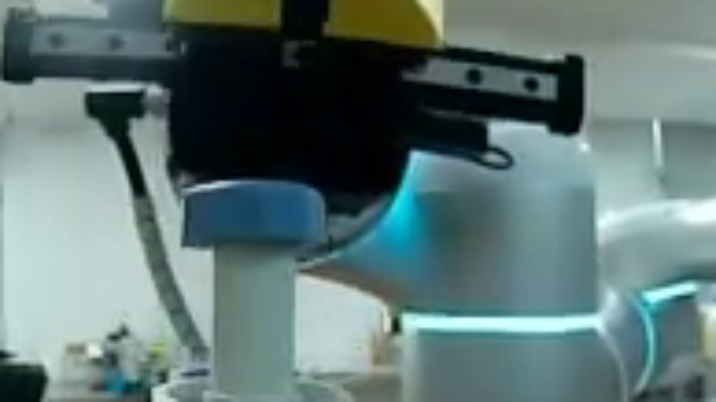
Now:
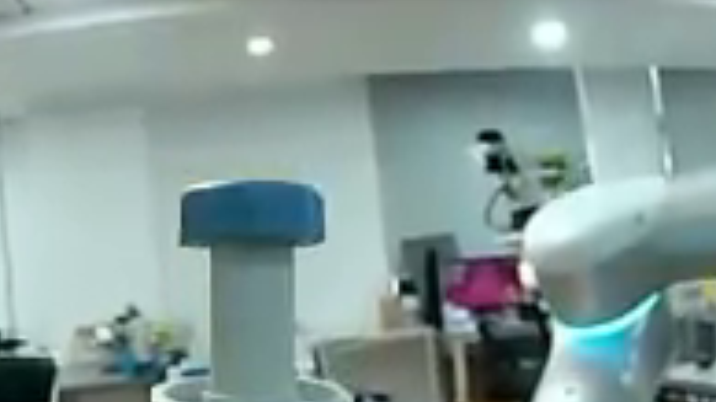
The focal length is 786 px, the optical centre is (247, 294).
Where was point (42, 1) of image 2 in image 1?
[55, 14]
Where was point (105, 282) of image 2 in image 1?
[98, 300]
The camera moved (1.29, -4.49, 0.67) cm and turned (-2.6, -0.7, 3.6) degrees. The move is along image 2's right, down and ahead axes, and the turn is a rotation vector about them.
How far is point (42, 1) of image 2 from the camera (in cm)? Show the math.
Same point in image 1: (55, 14)
Lens distortion: too large to triangulate
Depth by eye ≈ 362.4 cm
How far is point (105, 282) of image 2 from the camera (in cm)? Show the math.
Same point in image 1: (98, 300)
Lens distortion: small
Corrected for the turn = (98, 300) rotated by (2.6, 0.7, -3.6) degrees = (107, 273)
Disparity in y = 273 - 282 = -9 px, too small to triangulate
Depth by eye ≈ 524.3 cm
